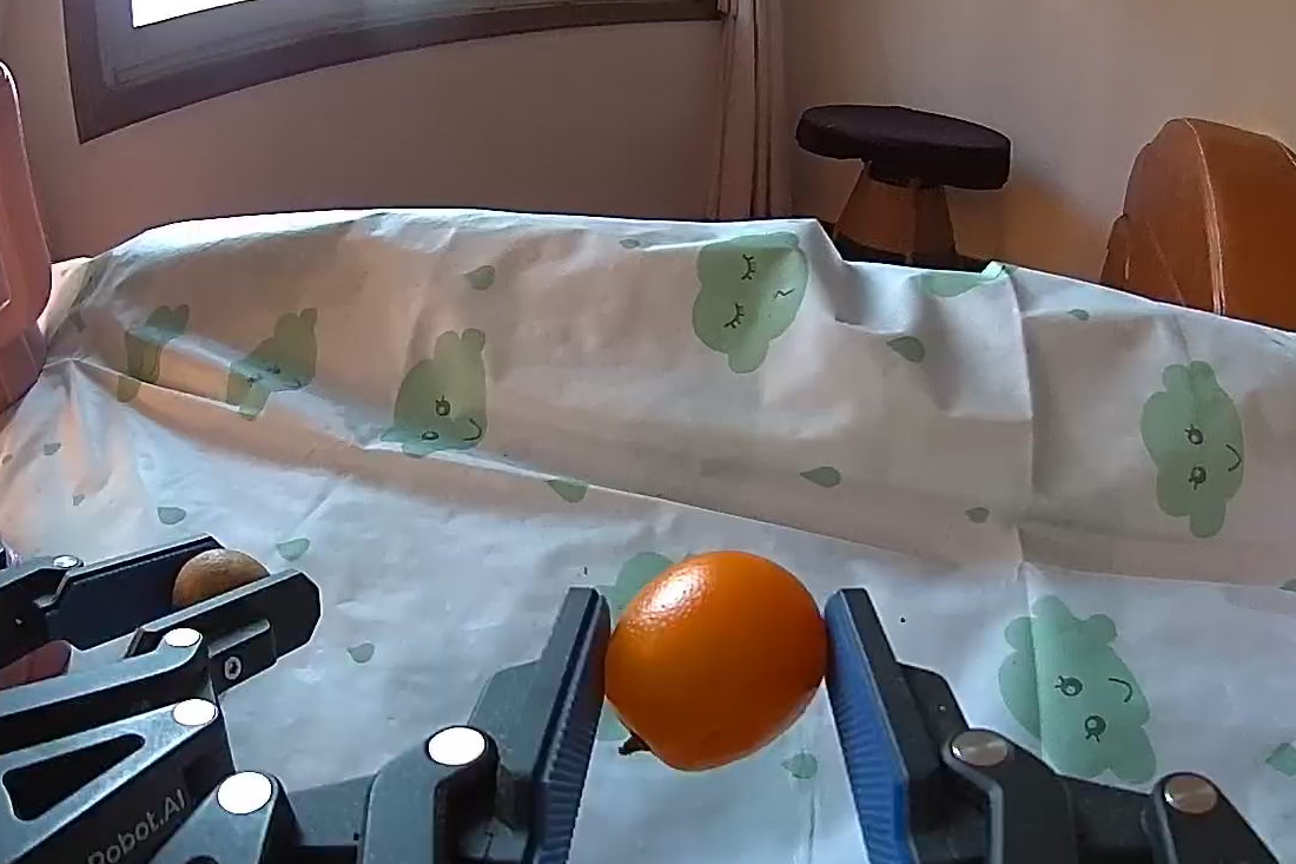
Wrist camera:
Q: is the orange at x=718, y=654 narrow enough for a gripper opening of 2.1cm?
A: no
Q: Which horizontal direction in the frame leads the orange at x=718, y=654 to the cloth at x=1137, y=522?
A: right
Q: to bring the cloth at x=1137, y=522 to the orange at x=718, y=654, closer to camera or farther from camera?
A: closer
